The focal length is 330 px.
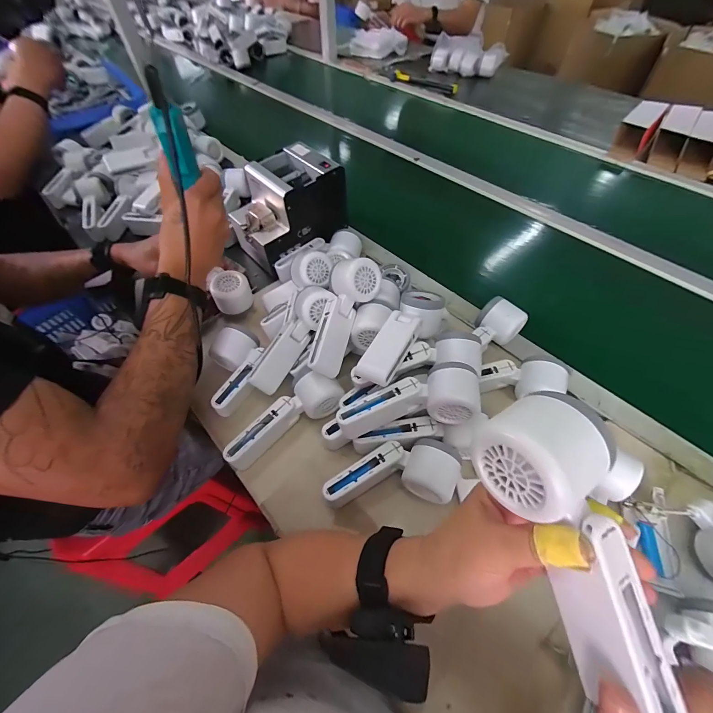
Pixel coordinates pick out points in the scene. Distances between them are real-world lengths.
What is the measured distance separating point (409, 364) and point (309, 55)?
144.8 cm

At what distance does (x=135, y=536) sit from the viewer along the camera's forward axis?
2.148 ft

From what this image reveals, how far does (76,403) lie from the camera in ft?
0.958

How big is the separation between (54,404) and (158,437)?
8.8 cm

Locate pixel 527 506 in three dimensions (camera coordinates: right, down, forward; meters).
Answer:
(0.094, 0.082, 0.184)

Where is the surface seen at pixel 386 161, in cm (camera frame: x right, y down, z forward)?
(12.5, -80.7, 136.2)

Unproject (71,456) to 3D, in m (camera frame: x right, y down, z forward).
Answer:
(-0.248, 0.086, 0.284)

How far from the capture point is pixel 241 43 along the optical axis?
3.477 ft

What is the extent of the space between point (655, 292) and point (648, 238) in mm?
192

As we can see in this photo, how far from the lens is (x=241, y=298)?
0.505 metres

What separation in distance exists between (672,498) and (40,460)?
645mm

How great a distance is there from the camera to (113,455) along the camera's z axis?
30.7cm

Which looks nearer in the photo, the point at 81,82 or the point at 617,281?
the point at 81,82

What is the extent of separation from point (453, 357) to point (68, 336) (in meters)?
1.181

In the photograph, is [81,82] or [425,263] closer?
[81,82]

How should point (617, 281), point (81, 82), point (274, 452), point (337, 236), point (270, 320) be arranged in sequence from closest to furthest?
point (274, 452) → point (270, 320) → point (337, 236) → point (81, 82) → point (617, 281)

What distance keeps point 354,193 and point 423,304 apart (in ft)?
4.085

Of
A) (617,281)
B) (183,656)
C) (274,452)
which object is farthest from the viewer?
(617,281)

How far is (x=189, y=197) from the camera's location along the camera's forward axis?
37.3 centimetres

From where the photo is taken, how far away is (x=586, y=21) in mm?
1738

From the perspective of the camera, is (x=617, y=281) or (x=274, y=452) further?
(x=617, y=281)

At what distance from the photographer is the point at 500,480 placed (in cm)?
19.5

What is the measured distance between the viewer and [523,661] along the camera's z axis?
0.315 metres
